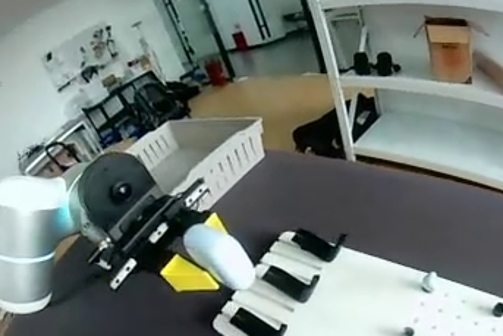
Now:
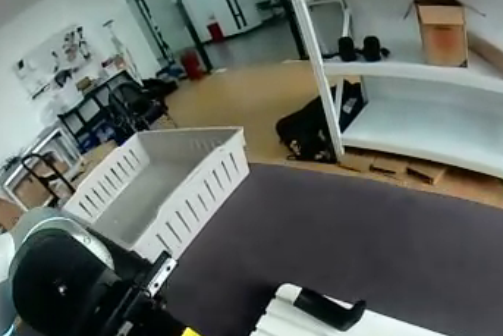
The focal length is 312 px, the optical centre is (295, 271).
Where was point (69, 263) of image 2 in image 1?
[130, 173]
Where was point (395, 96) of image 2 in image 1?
[406, 110]
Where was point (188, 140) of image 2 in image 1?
[213, 128]
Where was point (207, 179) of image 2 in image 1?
[230, 156]
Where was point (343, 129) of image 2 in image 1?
[356, 139]
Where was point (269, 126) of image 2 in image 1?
[286, 133]
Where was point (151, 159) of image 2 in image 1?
[179, 144]
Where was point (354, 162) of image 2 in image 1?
[363, 164]
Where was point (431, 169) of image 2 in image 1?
[437, 177]
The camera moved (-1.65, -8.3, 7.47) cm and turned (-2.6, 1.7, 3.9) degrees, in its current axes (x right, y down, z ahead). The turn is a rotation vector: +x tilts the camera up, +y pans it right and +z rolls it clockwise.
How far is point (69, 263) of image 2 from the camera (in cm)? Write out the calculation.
Match in image 1: (130, 173)
Lens distortion: too large to triangulate
Depth by eye: about 16.5 cm
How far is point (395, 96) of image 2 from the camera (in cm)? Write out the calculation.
Match in image 1: (406, 110)
Lens distortion: too large to triangulate
Depth by eye: about 160.4 cm
